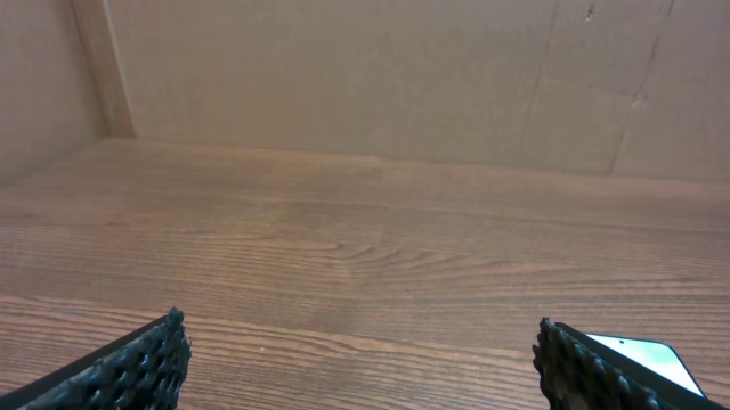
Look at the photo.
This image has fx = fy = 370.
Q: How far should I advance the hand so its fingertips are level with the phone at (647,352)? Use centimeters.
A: 13.4
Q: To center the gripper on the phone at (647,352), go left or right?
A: right
